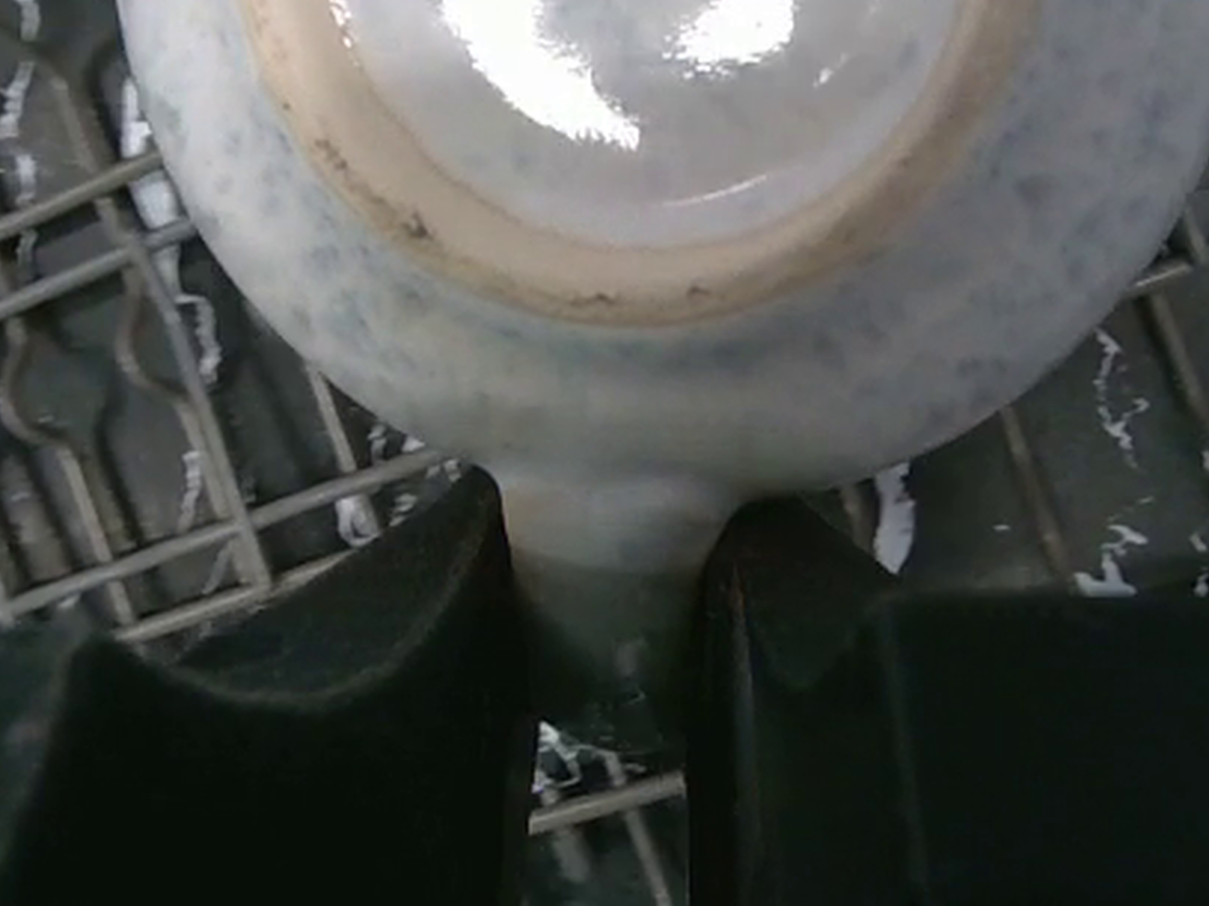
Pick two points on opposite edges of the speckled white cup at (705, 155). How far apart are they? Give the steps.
True size ≈ 7.7 cm
Opposite edges: (167, 155), (1204, 155)
Apparent size = 1204 − 167 = 1037 px
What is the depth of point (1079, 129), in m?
0.076
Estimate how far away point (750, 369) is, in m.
0.083
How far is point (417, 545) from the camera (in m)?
0.095
